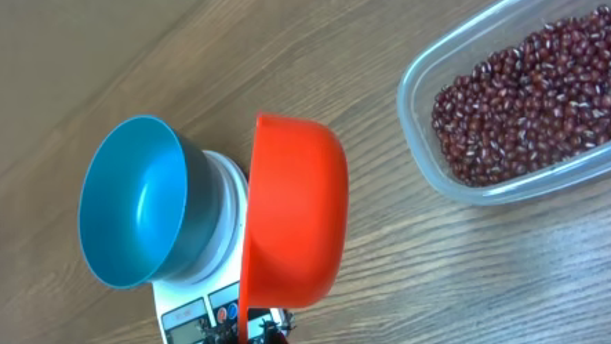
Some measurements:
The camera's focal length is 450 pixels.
What depth does the camera see the point at 555,131 at? Answer in centimeters. No need to be exact. Say it as you would aloud.
twenty-nine centimetres

What depth does the camera see the point at 157,209 at? Answer in centimeters. No need to be exact. Say it as you would aloud.
forty-eight centimetres

What depth does the camera see the point at 55,343 at? Answer in centimeters. No need to be exact. Say it as you would aloud.
sixty centimetres

What depth does the camera see the point at 419,339 at? Answer in centimeters. No need to be exact. Say it as you would aloud.
thirty-five centimetres

What depth does the camera see the point at 46,35 at? Answer in centimeters. No need to be exact. Say it as you would aloud.
fifty-six centimetres

What depth does the camera see the point at 233,169 at? Answer in centimeters. No need to be exact. Say it as you would aloud.
forty-six centimetres

